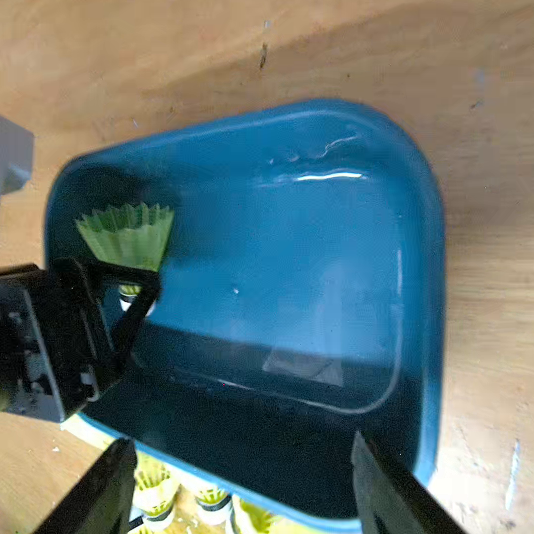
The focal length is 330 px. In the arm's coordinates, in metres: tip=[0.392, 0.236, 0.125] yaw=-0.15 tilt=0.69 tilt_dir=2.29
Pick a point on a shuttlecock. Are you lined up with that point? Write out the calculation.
Shuttlecock: pixel (126, 234)
Going straight down, the gripper lands at: (338, 355)
Gap right in the image ≈ -0.134 m
Gap up in the image ≈ 0.065 m
Image right, in the arm's axes = (cos(yaw), sin(yaw)) = (cos(-0.15), sin(-0.15)) = (0.989, -0.149)
Image up, in the arm's axes = (-sin(yaw), cos(yaw)) = (0.149, 0.989)
Move = gap right * image right + gap up * image up = -0.134 * (0.989, -0.149) + 0.065 * (0.149, 0.989) = (-0.123, 0.084) m
Goal = tip + move = (0.392, 0.236) + (-0.123, 0.084) = (0.269, 0.320) m
Length of the move = sqrt((-0.123)^2 + 0.084^2) = 0.149 m
Lined up (within 0.02 m)? 0.149 >= 0.02, so no
